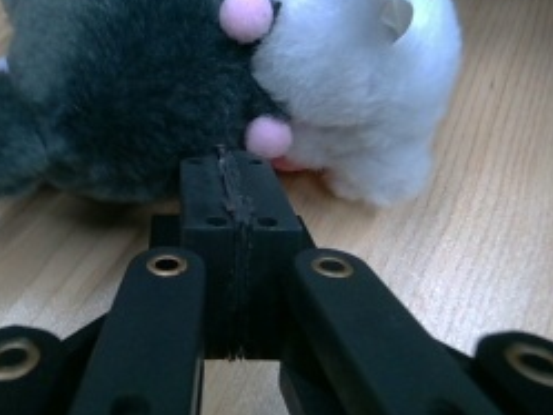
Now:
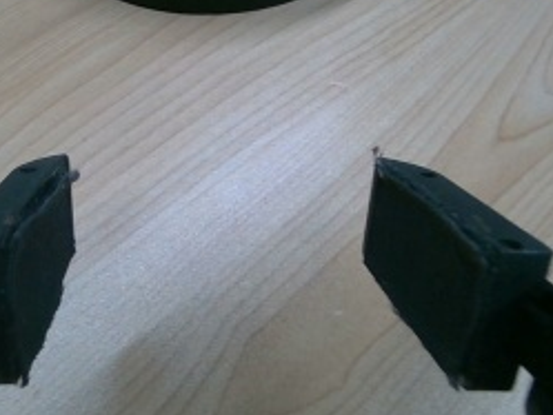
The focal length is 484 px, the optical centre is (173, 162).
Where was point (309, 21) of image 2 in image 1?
out of view
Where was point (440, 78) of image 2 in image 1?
out of view
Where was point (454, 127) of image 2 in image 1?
out of view
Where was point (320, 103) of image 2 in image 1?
out of view
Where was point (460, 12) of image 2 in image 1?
out of view
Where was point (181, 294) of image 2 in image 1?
out of view
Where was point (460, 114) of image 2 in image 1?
out of view
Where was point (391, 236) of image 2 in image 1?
on the gripper
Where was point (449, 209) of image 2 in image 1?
on the gripper
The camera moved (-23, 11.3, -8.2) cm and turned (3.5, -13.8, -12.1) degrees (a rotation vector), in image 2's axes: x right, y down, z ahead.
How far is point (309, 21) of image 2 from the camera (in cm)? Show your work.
Same point in image 1: out of view, so can't triangulate
Estimated depth ≈ 19.7 cm
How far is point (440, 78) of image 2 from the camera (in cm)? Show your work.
Same point in image 1: out of view, so can't triangulate
Estimated depth ≈ 17.3 cm
